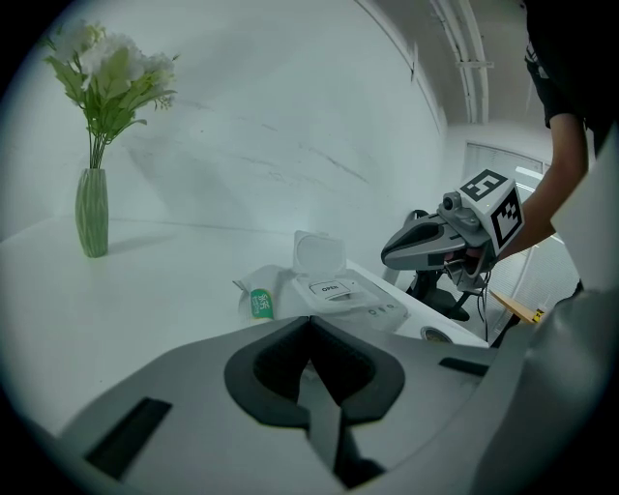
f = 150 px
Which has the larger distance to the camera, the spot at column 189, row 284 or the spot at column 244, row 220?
the spot at column 244, row 220
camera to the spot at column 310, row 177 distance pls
approximately 51.8 cm
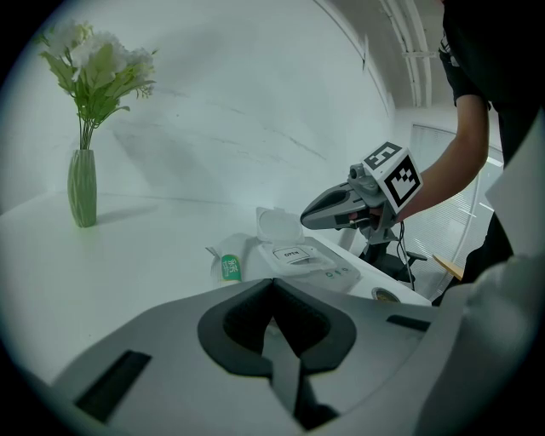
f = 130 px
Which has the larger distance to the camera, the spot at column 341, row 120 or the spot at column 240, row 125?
the spot at column 341, row 120
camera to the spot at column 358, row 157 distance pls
approximately 95.2 cm
